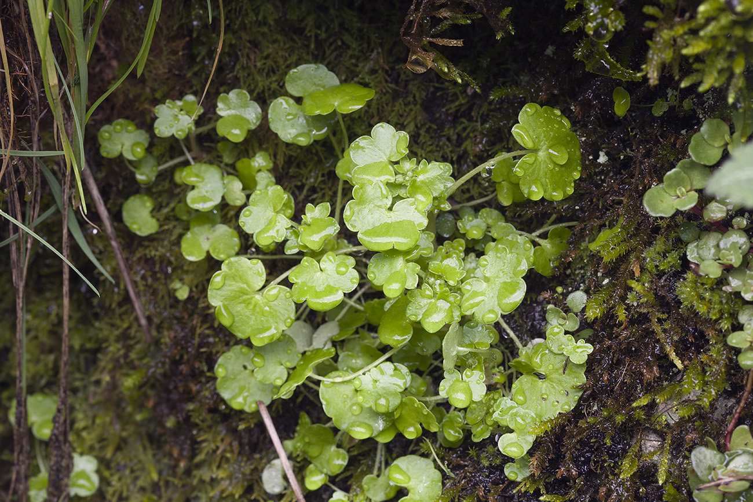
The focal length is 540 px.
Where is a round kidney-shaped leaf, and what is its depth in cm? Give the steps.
Pixel: (547, 153)
Endpoints: (537, 105), (554, 200)
Span in pixels = sqrt((554 - 537)**2 + (200 - 105)**2) = 97 px
Physical span ~ 2.0 cm
Depth = focal length * physical span / span in pixels = 540 * 2.0 / 97 = 11.1 cm
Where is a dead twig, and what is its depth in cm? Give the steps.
Pixel: (116, 250)
Endpoints: (86, 162), (150, 341)
Span in pixels = sqrt((150 - 86)**2 + (341 - 162)**2) = 190 px
Physical span ~ 5.1 cm
Depth = focal length * physical span / span in pixels = 540 * 5.1 / 190 = 14.5 cm
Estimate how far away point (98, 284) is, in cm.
15.9
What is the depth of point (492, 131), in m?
0.127
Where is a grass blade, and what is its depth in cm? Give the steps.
Pixel: (72, 222)
Endpoints: (39, 162), (112, 282)
Span in pixels = sqrt((112 - 39)**2 + (282 - 162)**2) = 140 px
Physical span ~ 3.3 cm
Depth = focal length * physical span / span in pixels = 540 * 3.3 / 140 = 12.7 cm
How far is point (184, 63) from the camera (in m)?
0.142
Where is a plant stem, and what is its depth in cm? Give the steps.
Pixel: (361, 370)
Endpoints: (316, 379), (404, 344)
Span in pixels = sqrt((404 - 316)**2 + (379 - 344)**2) = 95 px
Physical span ~ 2.0 cm
Depth = focal length * physical span / span in pixels = 540 * 2.0 / 95 = 11.4 cm
